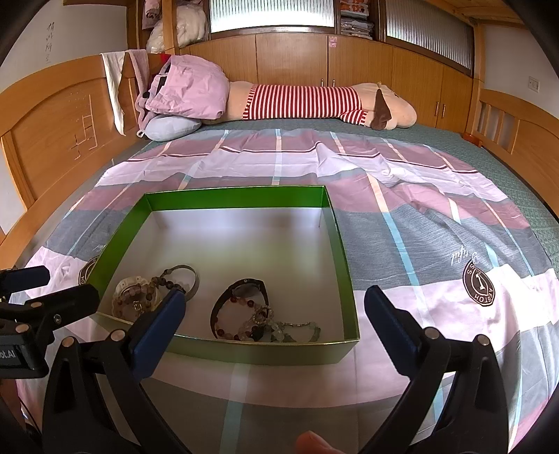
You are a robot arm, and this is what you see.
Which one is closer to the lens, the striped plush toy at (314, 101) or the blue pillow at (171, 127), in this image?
the blue pillow

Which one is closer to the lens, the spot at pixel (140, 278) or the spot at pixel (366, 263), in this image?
the spot at pixel (140, 278)

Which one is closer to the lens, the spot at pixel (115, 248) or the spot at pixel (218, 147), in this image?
the spot at pixel (115, 248)

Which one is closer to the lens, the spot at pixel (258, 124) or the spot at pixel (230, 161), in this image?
the spot at pixel (230, 161)

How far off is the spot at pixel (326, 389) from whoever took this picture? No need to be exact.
15 cm

